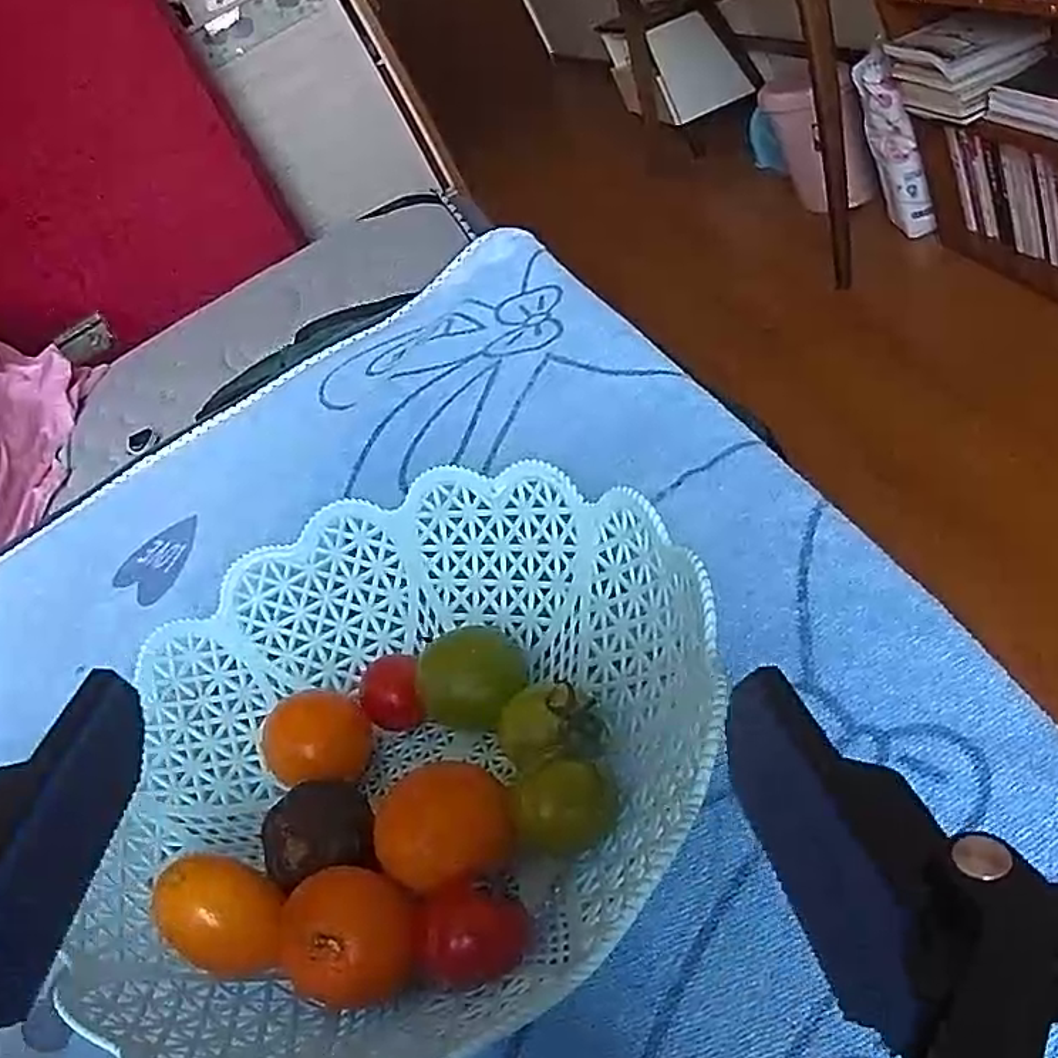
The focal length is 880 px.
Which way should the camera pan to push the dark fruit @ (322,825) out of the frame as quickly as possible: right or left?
Right.
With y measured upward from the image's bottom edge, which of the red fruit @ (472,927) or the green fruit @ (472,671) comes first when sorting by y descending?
The green fruit.
